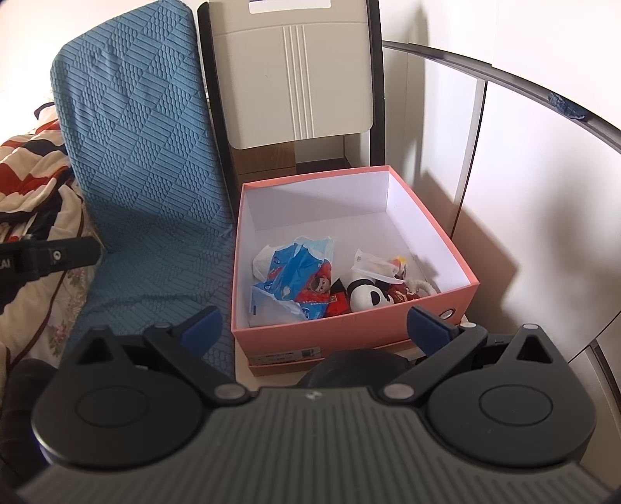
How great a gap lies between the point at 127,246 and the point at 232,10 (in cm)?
57.3

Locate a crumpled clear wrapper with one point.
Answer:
(375,266)

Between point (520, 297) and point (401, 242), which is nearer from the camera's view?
point (520, 297)

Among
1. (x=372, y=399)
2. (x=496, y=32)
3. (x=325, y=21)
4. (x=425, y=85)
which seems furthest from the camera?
(x=425, y=85)

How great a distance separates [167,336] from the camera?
0.077m

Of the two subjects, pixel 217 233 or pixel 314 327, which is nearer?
pixel 314 327

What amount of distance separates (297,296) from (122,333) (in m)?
0.334

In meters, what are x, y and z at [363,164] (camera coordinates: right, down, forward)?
(0.223, -0.324, 1.267)

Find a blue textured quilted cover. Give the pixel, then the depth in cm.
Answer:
(136, 155), 50.3 cm

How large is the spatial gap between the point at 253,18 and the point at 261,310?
1.691 ft

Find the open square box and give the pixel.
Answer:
(351,333)

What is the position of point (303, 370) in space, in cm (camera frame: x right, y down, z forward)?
(-1.4, 18.4, 36.7)

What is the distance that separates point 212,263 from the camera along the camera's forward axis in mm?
547

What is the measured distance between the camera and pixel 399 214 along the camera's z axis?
0.565 metres

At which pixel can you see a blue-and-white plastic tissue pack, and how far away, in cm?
(291, 271), 44.7 cm

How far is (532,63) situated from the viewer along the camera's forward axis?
9.72 inches

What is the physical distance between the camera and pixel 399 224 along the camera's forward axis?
567 millimetres

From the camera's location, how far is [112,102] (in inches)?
16.86

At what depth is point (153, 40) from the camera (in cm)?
38.1

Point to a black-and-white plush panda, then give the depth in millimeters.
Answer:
(367, 295), 402 millimeters

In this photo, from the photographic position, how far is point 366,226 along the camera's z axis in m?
0.604

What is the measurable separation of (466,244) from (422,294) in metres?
0.168
